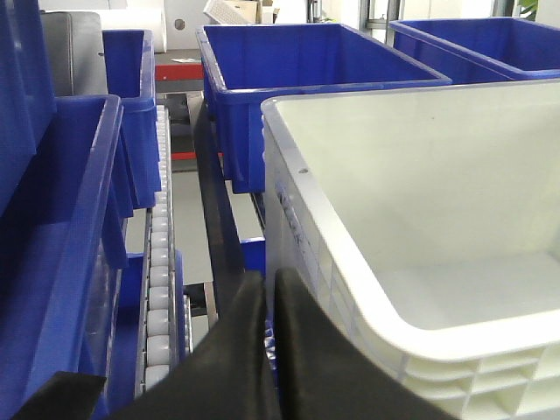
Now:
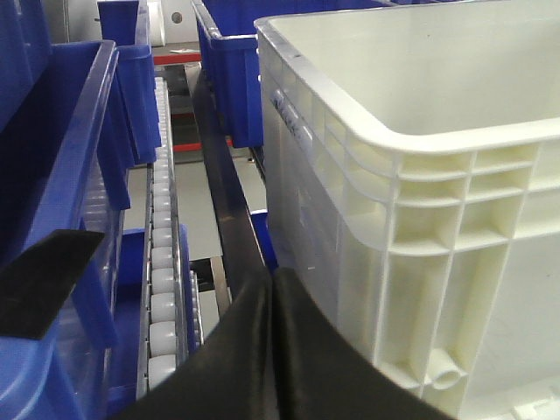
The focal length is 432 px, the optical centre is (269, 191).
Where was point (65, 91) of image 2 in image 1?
[66, 138]
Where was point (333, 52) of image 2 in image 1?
[339, 133]
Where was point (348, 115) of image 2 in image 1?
[357, 287]
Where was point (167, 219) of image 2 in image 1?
[163, 274]
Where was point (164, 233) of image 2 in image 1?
[159, 291]
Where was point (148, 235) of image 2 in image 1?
[143, 293]
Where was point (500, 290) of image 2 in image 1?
out of view
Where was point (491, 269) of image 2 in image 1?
out of view
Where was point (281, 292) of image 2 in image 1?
on the gripper
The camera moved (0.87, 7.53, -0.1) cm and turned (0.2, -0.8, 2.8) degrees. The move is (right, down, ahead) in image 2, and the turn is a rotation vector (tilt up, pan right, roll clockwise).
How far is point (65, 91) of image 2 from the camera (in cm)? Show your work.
In image 1: (66, 138)
Lens distortion: small
Without the rotation = (66, 138) rotated by (-0.2, 0.8, -2.8) degrees = (71, 150)
Parallax in y = 150 − 91 = 59 px
Pixels from centre = 150 − 191 = -41 px
Depth = (focal length × move down − pixels from centre × move ahead) ÷ parallax = (432 × 7.53 − (-41) × (-0.1)) ÷ 59 = (3252.96 − 4.1) ÷ 59 = 3248.86 ÷ 59 = 55.1 cm
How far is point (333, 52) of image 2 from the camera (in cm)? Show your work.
In image 1: (339, 133)
Lens distortion: small
Without the rotation = (339, 133) rotated by (-0.2, 0.8, -2.8) degrees = (342, 131)
Parallax in y = 131 − 52 = 79 px
Pixels from centre = 131 − 191 = -60 px
Depth = (focal length × move down − pixels from centre × move ahead) ÷ parallax = (432 × 7.53 − (-60) × (-0.1)) ÷ 79 = (3252.96 − 6) ÷ 79 = 3246.96 ÷ 79 = 41.1 cm
